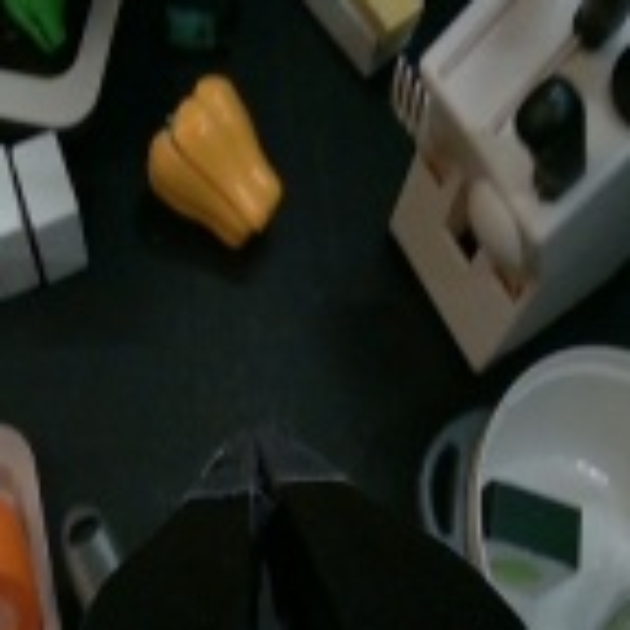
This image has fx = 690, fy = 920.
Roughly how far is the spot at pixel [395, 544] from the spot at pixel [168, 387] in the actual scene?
~23.2 cm
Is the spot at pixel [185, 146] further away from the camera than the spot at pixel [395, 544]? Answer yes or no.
yes
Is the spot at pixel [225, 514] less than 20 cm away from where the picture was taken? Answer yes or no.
yes
